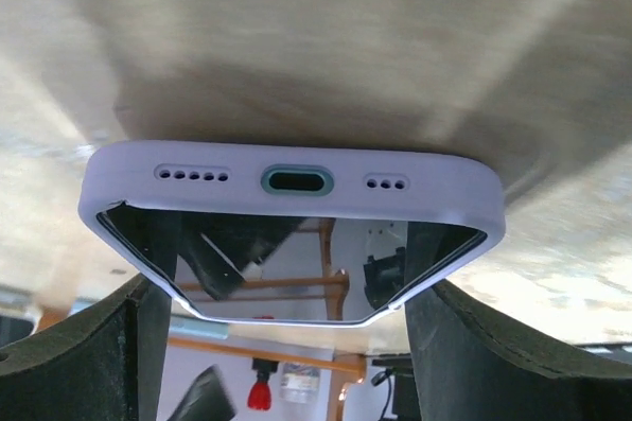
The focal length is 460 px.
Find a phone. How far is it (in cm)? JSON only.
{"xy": [282, 235], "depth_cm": 8.9}
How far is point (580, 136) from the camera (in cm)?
6.7
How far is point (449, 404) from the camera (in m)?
0.10
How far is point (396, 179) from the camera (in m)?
0.07
